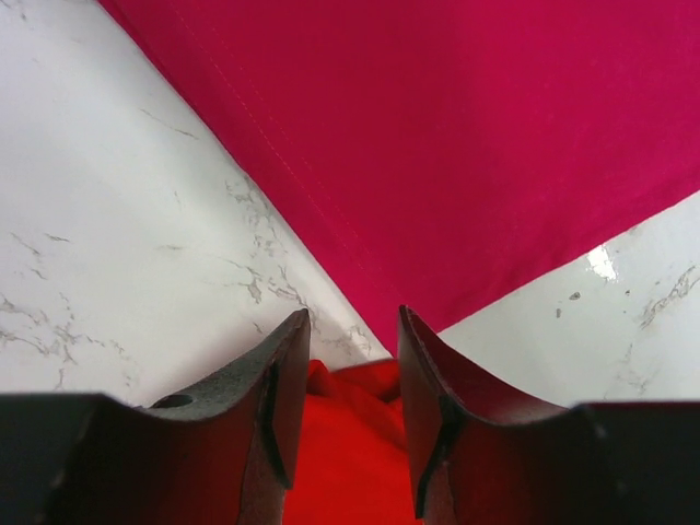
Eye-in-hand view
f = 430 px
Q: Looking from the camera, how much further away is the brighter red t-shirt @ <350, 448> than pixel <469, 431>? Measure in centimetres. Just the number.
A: 13.3
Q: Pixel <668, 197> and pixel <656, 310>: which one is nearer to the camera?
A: pixel <668, 197>
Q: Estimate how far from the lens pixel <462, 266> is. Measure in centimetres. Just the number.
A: 19.7
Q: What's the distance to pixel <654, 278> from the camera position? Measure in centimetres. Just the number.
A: 21.1
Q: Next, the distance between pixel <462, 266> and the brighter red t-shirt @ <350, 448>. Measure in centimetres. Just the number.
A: 9.6
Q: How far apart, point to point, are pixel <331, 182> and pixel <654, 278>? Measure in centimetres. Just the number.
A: 16.8
